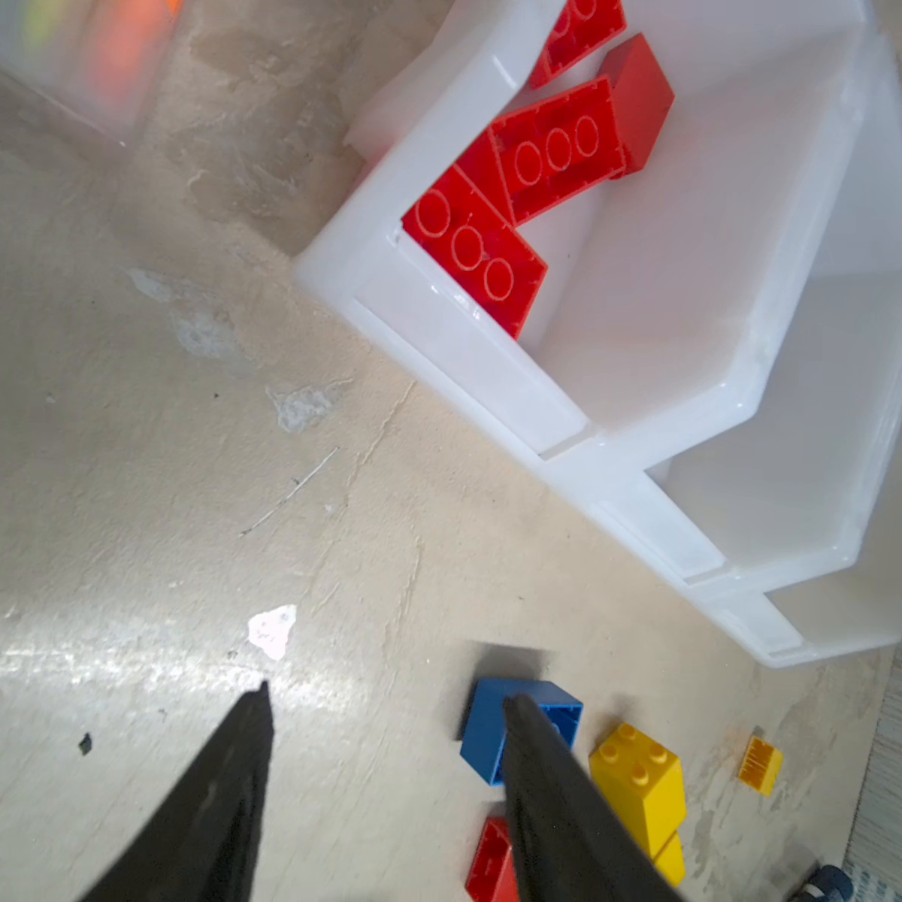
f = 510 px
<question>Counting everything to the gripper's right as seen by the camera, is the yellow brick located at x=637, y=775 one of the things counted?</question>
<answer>yes</answer>
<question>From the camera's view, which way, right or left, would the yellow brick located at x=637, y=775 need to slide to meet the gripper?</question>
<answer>left</answer>
